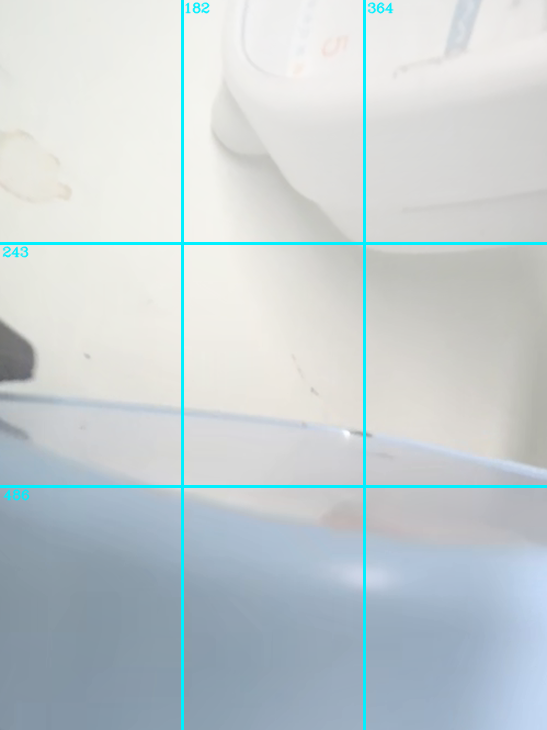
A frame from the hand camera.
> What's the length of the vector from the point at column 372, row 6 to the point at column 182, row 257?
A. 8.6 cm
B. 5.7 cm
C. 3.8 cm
B. 5.7 cm
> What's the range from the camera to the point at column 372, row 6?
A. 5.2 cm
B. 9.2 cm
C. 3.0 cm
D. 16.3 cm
D. 16.3 cm
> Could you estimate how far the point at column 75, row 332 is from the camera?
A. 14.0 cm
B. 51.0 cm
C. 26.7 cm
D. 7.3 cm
A. 14.0 cm
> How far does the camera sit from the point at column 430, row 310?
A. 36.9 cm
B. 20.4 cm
B. 20.4 cm
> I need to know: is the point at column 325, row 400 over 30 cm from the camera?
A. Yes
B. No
B. No
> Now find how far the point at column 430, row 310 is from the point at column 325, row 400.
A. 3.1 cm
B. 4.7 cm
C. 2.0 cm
B. 4.7 cm
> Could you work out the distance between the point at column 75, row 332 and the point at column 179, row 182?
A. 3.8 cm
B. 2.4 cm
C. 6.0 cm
A. 3.8 cm
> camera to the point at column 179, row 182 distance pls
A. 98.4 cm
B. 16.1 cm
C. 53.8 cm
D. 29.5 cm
B. 16.1 cm
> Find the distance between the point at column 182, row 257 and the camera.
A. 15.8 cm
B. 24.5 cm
A. 15.8 cm
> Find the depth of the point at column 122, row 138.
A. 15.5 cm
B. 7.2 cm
A. 15.5 cm
